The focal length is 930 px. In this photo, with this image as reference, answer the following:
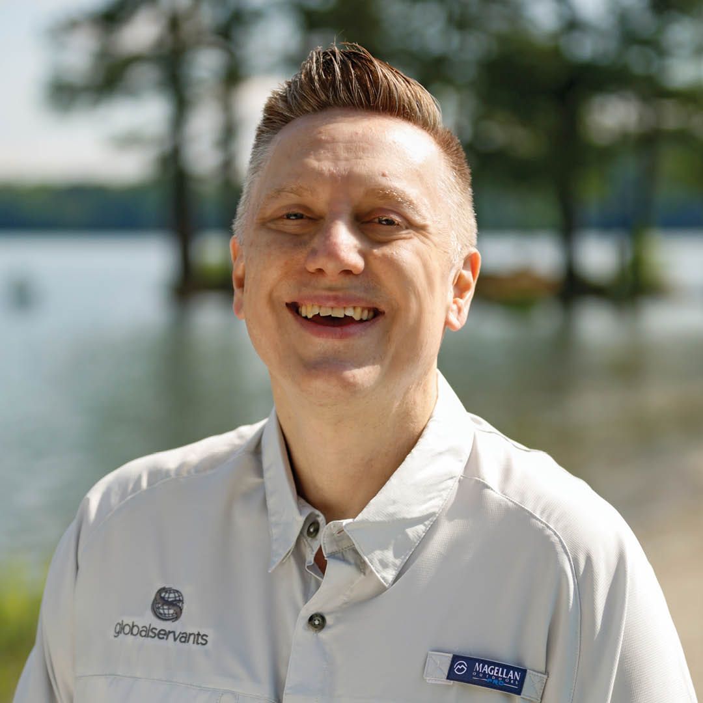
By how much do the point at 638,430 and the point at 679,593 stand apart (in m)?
4.96

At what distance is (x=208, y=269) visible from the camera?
15.1 metres

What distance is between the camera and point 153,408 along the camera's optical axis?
10789mm

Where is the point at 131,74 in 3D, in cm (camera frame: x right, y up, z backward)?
(-318, 401, -1353)

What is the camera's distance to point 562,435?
9.60 m

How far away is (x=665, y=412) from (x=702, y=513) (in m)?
3.78

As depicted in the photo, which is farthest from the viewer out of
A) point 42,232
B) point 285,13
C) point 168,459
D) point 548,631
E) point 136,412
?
point 42,232

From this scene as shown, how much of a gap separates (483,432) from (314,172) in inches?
18.4

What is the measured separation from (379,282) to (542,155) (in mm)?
14367

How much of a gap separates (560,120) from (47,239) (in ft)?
41.4

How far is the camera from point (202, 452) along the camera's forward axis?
1.48 m

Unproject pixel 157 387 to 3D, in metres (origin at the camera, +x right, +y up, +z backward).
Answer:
(-2.42, -0.45, -11.66)

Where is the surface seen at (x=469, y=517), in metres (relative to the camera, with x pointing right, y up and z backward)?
(0.16, -0.22, -1.27)

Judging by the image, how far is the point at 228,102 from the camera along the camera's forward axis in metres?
13.7

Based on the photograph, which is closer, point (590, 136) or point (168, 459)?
point (168, 459)

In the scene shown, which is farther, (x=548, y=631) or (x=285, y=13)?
(x=285, y=13)

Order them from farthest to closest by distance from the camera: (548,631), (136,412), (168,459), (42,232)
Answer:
(42,232), (136,412), (168,459), (548,631)

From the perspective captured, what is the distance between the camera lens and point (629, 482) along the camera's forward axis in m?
7.87

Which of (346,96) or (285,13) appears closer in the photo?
(346,96)

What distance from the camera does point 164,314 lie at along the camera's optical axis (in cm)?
1489

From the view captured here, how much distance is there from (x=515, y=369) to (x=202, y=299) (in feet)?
16.8

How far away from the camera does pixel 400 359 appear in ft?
4.16

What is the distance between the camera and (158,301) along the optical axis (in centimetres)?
1530
